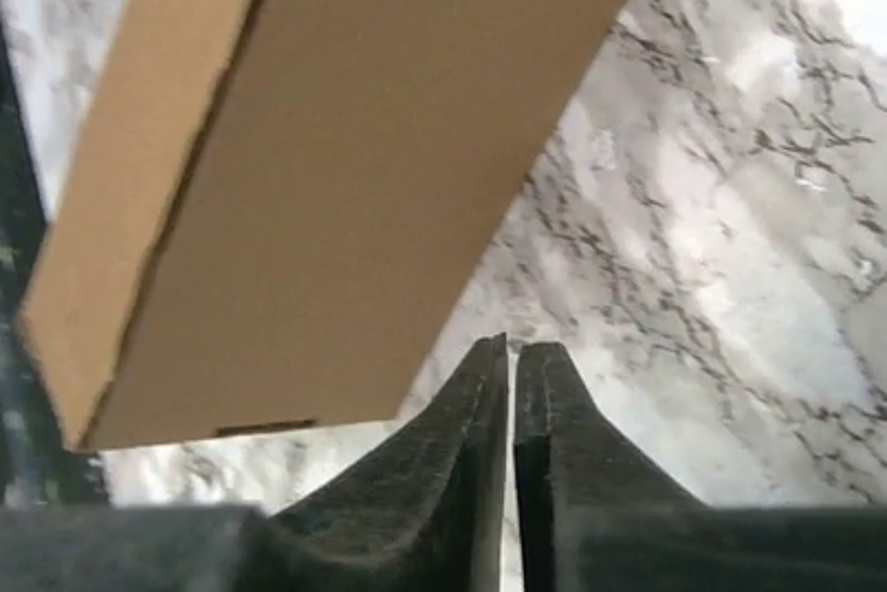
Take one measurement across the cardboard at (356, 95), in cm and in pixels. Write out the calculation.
Real span: about 10.1 cm
Opposite edges: (125, 8), (530, 162)
Span in the image = sqrt((530 - 125)^2 + (162 - 8)^2) = 433 px
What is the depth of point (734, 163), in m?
0.199
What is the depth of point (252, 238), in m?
0.183
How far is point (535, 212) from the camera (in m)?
0.234
